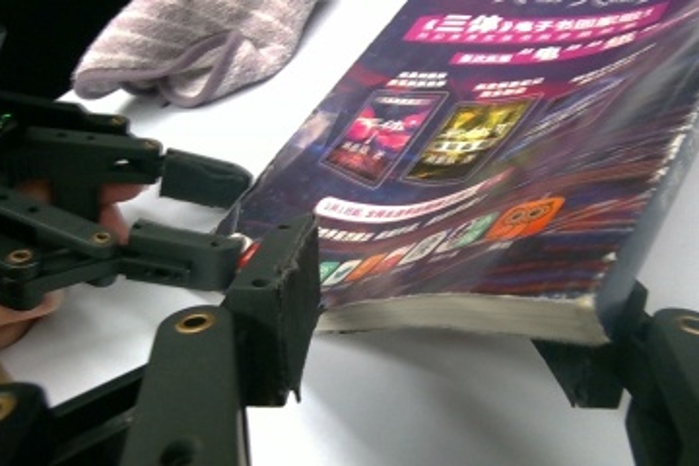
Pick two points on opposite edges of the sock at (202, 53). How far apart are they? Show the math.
True size ≈ 13.6 cm
Endpoints: (84, 53), (294, 53)
Size in the image = 294 - 84 = 210 px
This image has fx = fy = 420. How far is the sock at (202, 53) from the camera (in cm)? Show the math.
Distance from the camera = focal length × true size / size in the image = 420 × 13.6 / 210 = 27.2 cm
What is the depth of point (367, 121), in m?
0.215
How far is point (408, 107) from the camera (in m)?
0.213
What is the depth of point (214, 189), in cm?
20.3
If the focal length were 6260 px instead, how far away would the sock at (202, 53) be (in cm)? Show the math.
Distance from the camera = focal length × true size / size in the image = 6260 × 13.6 / 210 = 405.4 cm
